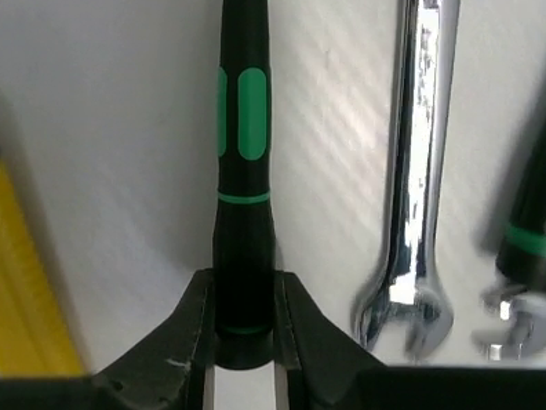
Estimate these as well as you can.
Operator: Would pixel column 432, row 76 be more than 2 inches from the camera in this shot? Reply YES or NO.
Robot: YES
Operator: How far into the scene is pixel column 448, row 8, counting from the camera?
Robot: The camera is 13.0 centimeters from pixel column 448, row 8.
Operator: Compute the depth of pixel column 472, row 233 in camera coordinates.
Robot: That's 15.5 centimeters.
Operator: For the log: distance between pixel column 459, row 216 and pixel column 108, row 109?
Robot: The distance is about 9.8 centimeters.
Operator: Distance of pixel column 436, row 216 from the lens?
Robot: Around 15.2 centimeters.
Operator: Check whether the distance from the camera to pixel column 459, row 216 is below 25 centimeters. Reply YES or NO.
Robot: YES
